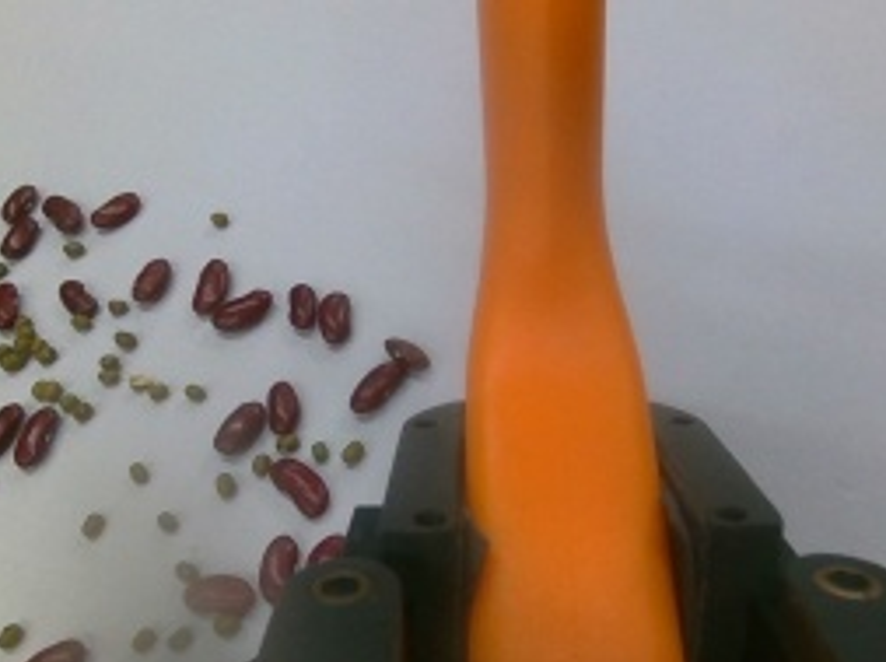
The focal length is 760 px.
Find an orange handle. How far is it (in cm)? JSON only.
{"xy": [555, 352], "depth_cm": 9.0}
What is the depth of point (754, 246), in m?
0.196
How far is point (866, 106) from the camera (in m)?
0.216
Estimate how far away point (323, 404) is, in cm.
18.5
